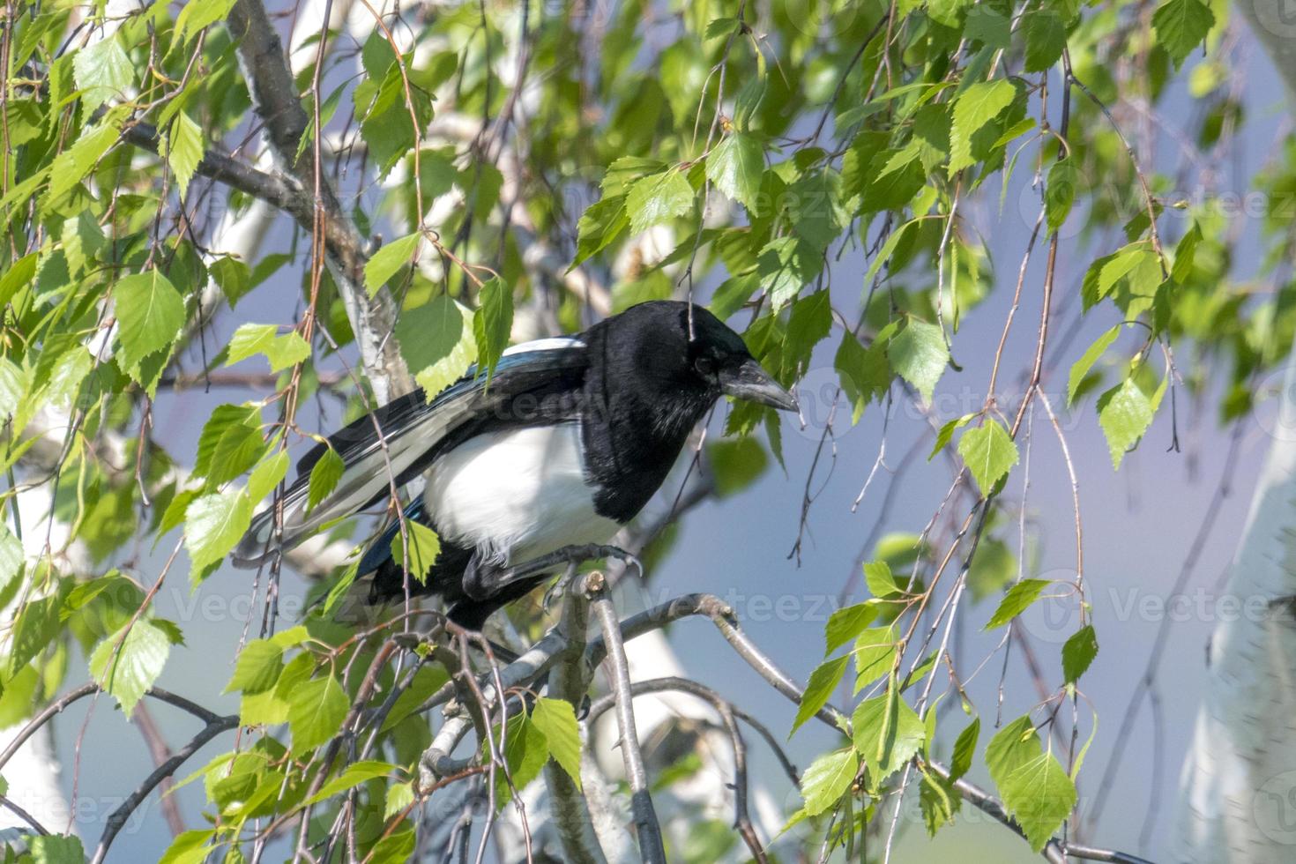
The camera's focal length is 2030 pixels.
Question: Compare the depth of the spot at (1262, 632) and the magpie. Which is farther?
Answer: the magpie

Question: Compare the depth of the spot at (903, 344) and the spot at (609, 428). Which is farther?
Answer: the spot at (609, 428)

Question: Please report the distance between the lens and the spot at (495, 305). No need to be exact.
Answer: 20 inches

